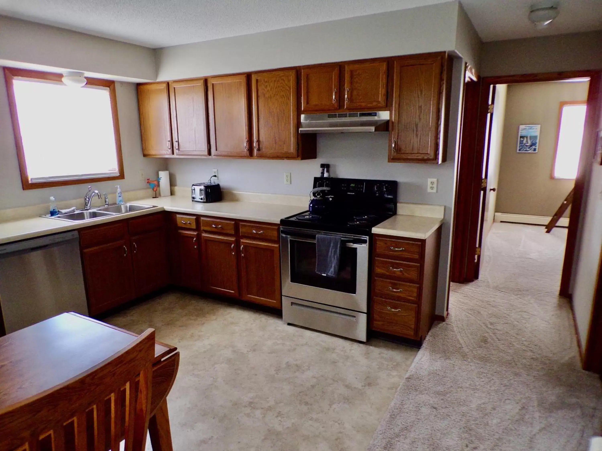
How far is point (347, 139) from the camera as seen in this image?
11.3ft

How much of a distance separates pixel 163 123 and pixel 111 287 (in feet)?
5.87

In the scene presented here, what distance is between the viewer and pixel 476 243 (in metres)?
4.17

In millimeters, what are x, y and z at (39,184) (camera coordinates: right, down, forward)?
(-2325, -362, 3432)

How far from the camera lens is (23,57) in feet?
9.86

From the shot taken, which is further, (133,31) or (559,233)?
(559,233)

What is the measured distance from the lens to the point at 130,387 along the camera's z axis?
39.9 inches

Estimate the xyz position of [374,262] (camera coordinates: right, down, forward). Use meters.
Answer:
(0.55, 0.27, 2.87)

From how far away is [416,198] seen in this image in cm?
325

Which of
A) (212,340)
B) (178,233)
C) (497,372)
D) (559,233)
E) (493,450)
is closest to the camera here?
(493,450)

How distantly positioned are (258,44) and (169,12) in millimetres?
814

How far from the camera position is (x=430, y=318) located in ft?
10.5

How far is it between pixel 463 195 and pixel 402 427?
8.53 feet

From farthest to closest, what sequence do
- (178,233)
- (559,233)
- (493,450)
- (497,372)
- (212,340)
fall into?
(559,233)
(178,233)
(212,340)
(497,372)
(493,450)

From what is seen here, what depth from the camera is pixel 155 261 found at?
380 cm

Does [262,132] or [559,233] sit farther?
[559,233]

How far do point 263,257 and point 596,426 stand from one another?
8.04 feet

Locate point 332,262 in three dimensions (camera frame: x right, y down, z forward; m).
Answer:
(0.24, 0.28, 2.90)

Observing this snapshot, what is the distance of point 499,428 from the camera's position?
6.89 ft

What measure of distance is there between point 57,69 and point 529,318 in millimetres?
4629

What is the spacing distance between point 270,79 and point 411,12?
4.13 feet

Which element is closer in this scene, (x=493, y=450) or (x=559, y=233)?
(x=493, y=450)

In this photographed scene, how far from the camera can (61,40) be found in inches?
127
